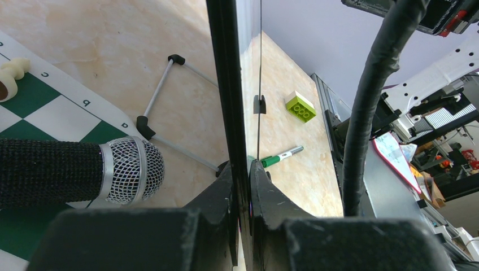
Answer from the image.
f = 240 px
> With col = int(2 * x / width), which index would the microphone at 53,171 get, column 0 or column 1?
Column 0.
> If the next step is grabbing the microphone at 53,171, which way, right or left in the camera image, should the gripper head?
Left.
